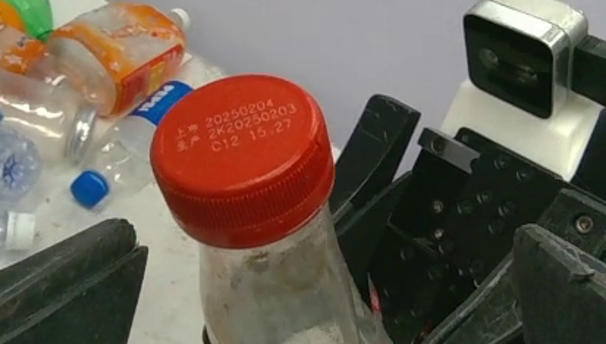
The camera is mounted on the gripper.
the red cap at pixel (242, 155) camera distance:
0.134 m.
farthest of the surface at (482, 203) and the surface at (82, 210):
The surface at (82, 210).
range the red cap at pixel (242, 155) to the surface at (132, 197):
0.538 m.
camera distance difference the surface at (100, 81) vs the surface at (118, 255):
0.533 m.
z offset the surface at (132, 197) from the surface at (442, 275):
0.393 m.
